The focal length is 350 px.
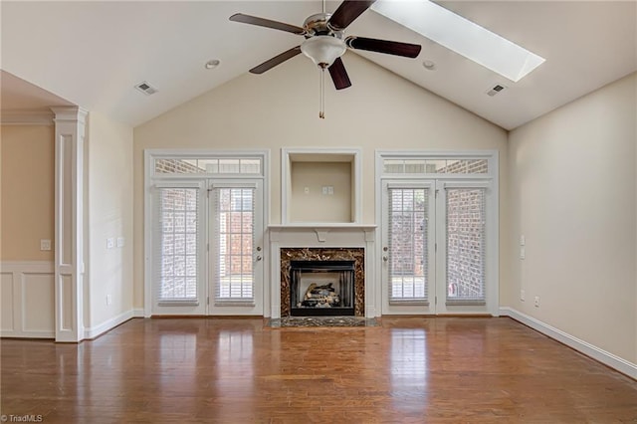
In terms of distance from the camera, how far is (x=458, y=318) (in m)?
5.11

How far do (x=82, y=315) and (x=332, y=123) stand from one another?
4054 millimetres

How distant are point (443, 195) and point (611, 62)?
8.11 ft

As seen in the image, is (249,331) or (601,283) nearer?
(601,283)

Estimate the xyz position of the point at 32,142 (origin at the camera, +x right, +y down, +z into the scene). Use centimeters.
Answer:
(-345, -83, 425)

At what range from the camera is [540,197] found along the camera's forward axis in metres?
4.47

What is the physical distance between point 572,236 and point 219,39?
4549 mm

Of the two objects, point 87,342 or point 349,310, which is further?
point 349,310

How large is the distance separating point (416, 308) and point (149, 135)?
4.67 meters

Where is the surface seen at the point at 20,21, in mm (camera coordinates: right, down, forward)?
(-2331, -1490, 2760)

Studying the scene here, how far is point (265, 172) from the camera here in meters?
5.17

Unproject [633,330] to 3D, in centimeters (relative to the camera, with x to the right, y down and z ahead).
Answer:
(284, 107, 318)

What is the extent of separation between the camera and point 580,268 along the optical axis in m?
3.82

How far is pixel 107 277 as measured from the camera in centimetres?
461

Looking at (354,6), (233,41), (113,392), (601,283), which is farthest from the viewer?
(233,41)

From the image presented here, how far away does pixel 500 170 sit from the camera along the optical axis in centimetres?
523

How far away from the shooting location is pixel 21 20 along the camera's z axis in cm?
276

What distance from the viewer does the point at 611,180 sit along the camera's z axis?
3.41 meters

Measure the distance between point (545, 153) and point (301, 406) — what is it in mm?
4057

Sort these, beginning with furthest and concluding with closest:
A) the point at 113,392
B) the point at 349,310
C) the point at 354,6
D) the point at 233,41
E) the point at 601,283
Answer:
the point at 349,310 → the point at 233,41 → the point at 601,283 → the point at 113,392 → the point at 354,6

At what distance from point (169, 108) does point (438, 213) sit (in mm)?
4233

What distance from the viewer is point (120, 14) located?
313 cm
